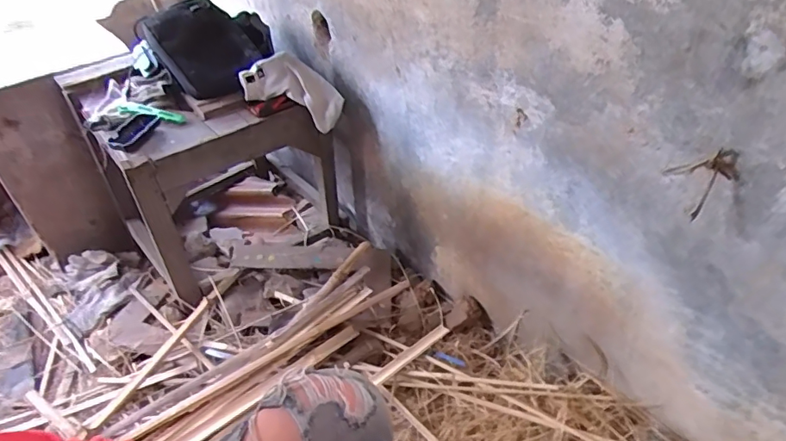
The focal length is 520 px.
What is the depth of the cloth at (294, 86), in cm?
108.6
